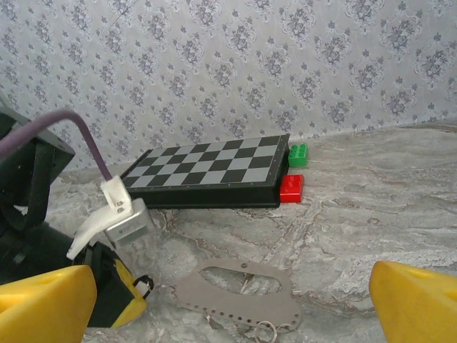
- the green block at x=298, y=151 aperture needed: 3 centimeters.
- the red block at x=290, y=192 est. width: 3 centimeters.
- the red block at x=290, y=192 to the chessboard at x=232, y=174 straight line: 11 centimeters.
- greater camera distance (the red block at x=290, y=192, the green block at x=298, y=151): The green block.
